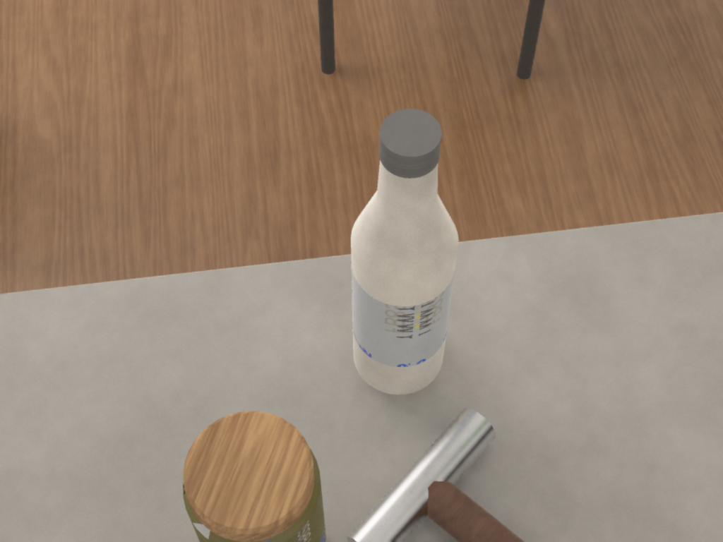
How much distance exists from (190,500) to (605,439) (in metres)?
0.292

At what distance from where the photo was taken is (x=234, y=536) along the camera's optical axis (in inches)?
19.70

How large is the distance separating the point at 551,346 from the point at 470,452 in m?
0.107

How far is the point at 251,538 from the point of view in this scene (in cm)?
50.3

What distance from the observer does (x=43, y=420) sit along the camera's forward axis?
684 millimetres

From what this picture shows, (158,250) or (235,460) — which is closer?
(235,460)

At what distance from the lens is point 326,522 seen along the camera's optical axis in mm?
647

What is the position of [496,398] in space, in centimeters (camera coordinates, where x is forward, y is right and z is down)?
(69.1, 8.8, 8.3)

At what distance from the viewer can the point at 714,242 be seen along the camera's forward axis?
29.74 inches

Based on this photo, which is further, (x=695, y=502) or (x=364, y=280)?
(x=695, y=502)

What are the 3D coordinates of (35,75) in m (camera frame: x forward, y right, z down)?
(2.062, -0.634, -0.381)

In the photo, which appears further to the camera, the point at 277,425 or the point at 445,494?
the point at 445,494

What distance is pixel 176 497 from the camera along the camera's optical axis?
0.656 m

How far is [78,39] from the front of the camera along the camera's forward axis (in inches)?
83.14

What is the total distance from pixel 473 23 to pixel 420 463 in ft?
5.322

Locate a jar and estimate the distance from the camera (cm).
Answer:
[253,482], 50.9 cm

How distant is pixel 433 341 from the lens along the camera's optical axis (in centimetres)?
64.5

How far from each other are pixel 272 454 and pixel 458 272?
0.267 m
